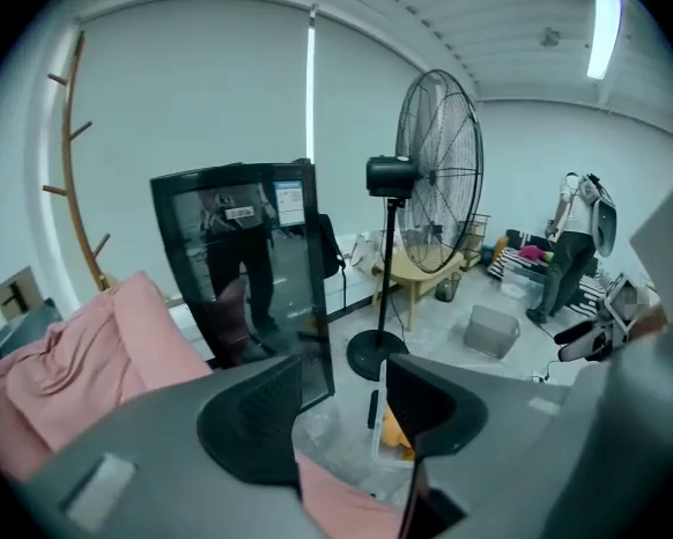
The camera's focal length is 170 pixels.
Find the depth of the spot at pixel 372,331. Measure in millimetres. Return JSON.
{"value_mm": 1212}
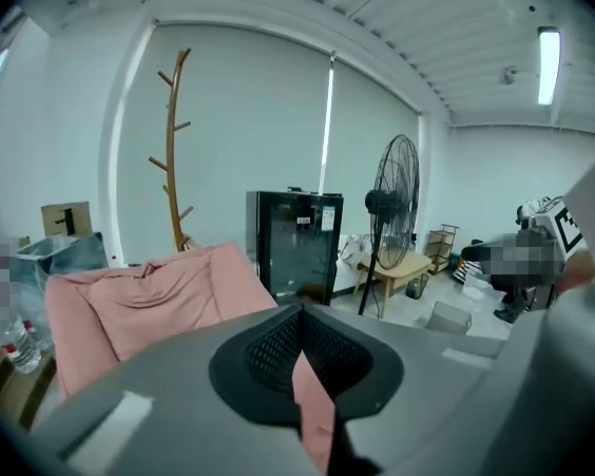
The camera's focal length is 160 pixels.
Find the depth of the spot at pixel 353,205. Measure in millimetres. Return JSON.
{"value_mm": 1645}
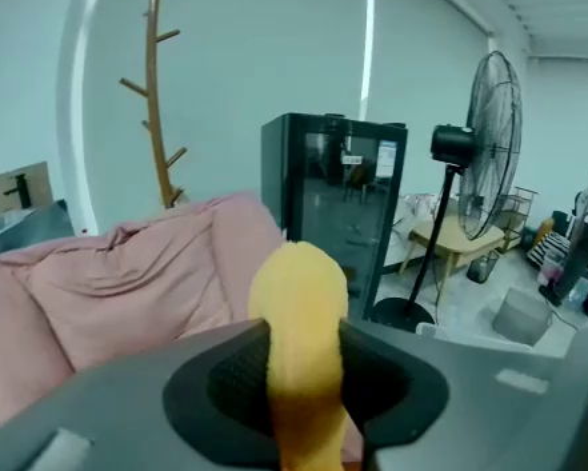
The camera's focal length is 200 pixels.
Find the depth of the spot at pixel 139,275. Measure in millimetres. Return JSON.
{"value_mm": 308}
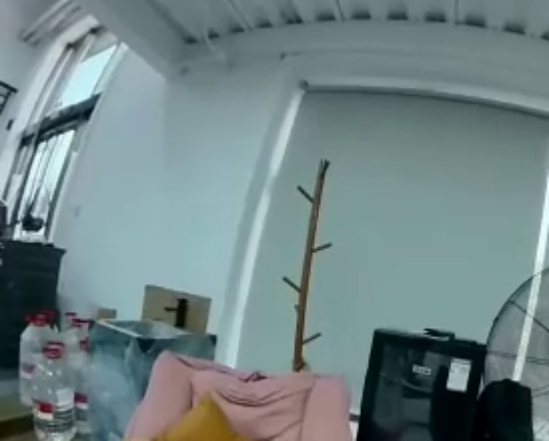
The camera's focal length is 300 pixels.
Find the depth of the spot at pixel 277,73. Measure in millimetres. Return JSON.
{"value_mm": 2250}
